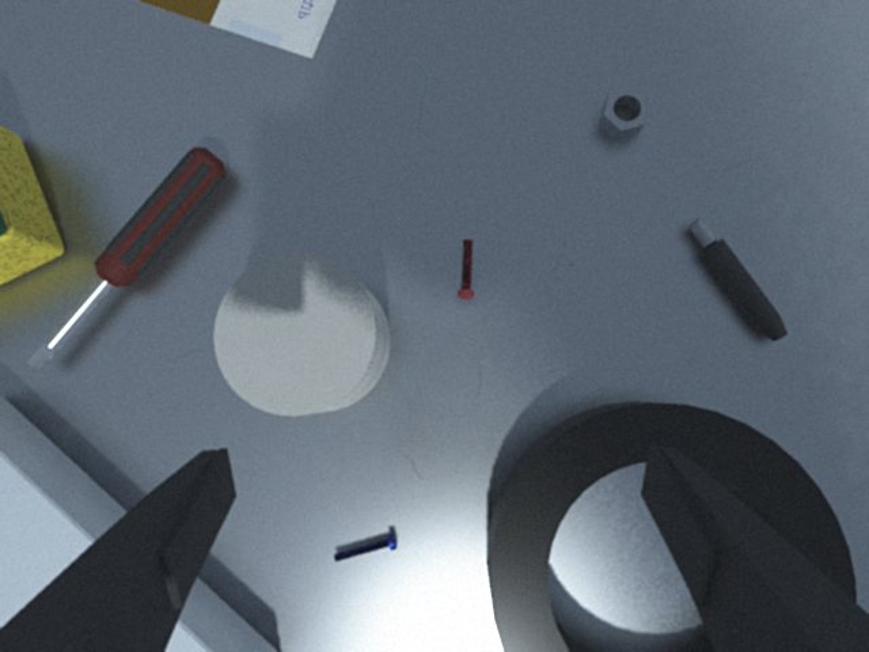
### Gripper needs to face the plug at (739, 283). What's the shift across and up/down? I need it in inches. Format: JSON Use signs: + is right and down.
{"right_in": 4.3, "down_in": -0.2}

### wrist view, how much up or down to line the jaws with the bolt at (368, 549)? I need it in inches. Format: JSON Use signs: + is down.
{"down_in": 3.3}

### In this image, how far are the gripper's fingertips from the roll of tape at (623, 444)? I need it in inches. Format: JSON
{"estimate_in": 3.6}

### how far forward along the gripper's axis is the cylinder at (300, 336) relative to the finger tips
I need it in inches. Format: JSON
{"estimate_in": 2.9}

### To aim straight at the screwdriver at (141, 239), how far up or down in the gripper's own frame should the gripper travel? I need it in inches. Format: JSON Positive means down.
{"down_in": -0.7}

